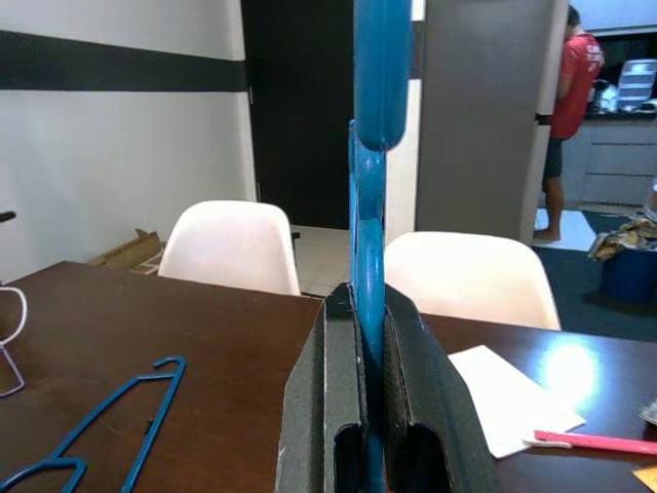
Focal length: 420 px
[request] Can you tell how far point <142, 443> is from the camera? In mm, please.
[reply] about 361mm
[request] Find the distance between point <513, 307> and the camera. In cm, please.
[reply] about 61.9cm
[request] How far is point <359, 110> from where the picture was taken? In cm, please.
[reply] about 7.7cm
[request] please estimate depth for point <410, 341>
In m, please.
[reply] about 0.078m
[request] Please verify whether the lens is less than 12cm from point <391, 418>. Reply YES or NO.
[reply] YES
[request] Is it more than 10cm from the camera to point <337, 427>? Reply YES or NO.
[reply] NO
